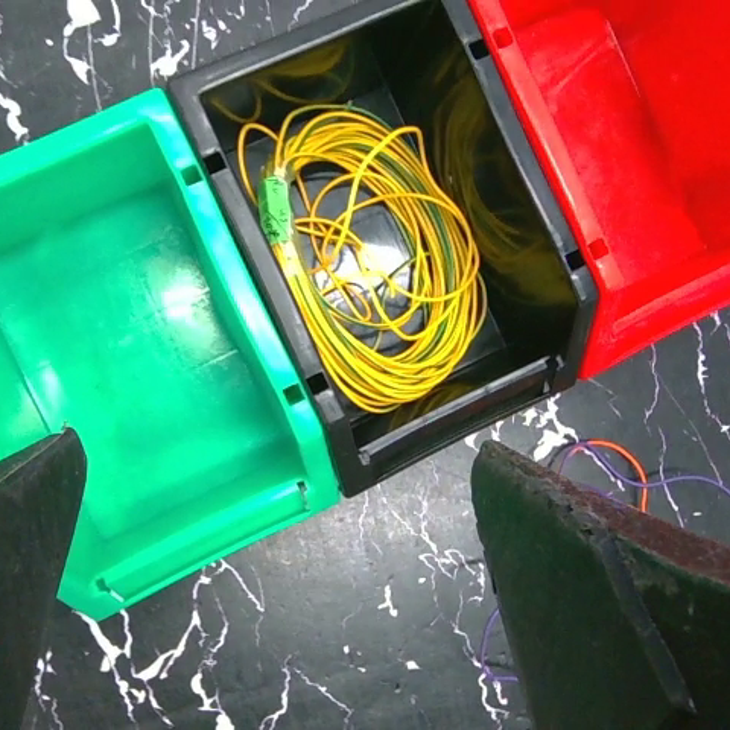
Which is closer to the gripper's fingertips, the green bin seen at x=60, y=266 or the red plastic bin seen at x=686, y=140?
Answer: Nearer: the green bin
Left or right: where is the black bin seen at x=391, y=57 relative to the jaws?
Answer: The answer is right.
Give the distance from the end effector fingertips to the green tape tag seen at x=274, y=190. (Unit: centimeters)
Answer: I'd put it at 15.2 centimeters.
